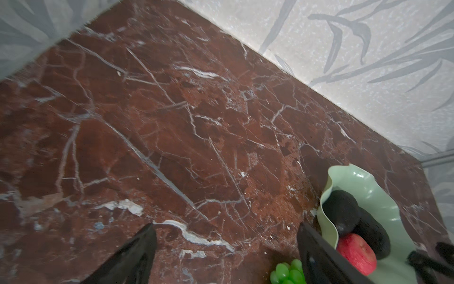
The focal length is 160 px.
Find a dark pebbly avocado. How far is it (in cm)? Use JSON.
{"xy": [369, 229], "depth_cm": 30.3}
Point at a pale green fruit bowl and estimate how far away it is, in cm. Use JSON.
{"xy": [349, 178], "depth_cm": 34.5}
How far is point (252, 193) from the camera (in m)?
0.29
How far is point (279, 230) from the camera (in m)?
0.28
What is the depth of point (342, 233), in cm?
28.7
